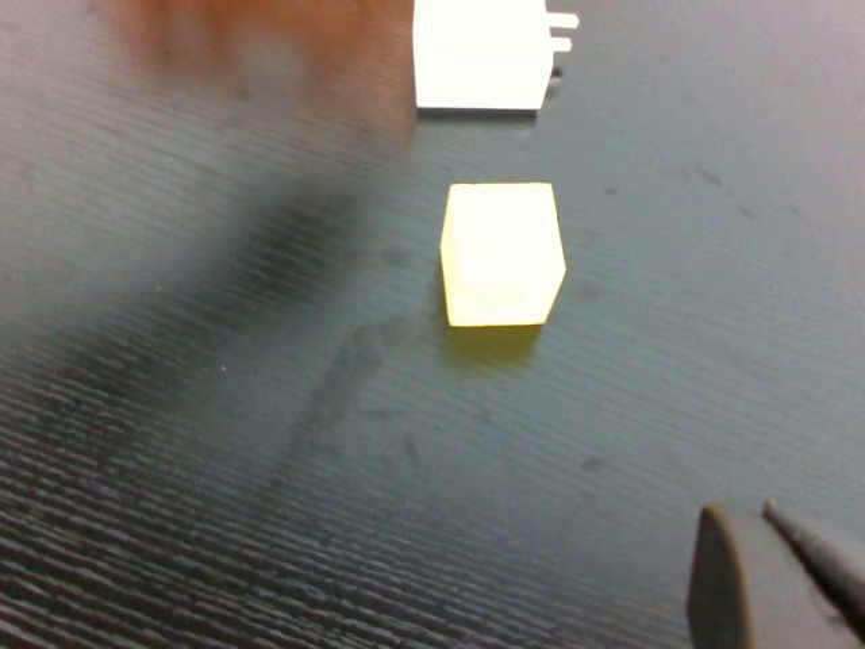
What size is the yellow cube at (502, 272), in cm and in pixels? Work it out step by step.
Actual size ~ 5.2 cm
Edge pixels: (502, 183), (502, 326)
Size in pixels = 326 - 183 = 143 px
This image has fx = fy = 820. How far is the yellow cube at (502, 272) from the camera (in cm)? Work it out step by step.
Depth = focal length * actual size / size in pixels = 820 * 5.2 / 143 = 29.8 cm
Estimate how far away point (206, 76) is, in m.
0.347
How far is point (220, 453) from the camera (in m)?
0.268
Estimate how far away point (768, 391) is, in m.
0.303
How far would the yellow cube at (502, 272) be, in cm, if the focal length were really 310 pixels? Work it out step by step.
Depth = focal length * actual size / size in pixels = 310 * 5.2 / 143 = 11.3 cm
